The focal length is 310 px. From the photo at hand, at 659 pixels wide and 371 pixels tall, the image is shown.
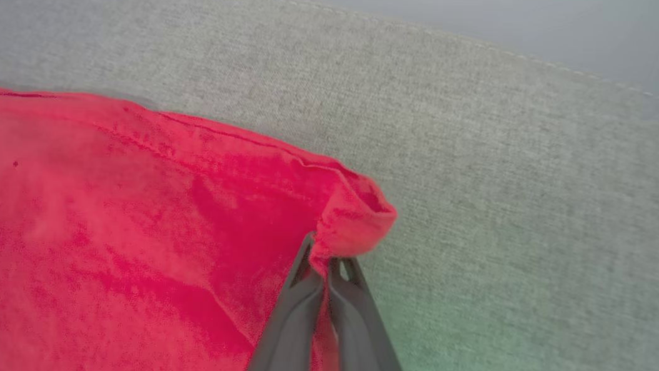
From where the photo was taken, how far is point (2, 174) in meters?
0.13

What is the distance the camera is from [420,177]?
5.12 inches

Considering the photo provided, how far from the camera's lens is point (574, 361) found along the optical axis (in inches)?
4.34

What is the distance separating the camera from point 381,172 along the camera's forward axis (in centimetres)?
13.1

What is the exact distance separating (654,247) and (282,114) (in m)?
0.16

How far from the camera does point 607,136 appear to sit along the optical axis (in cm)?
13.1

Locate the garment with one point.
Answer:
(110, 242)

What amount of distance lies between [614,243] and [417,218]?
0.252 feet

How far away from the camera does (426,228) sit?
0.404 ft

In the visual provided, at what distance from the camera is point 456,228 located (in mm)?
123

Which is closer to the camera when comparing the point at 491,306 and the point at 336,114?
the point at 491,306

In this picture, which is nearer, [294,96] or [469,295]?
[469,295]

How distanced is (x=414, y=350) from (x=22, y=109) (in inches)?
8.04

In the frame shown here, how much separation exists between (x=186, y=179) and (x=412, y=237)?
0.307ft

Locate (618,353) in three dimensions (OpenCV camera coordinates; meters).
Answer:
(0.105, 0.061, 0.111)

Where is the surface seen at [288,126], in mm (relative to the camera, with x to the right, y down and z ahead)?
(-18, -27, 139)

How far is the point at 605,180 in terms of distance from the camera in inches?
5.03
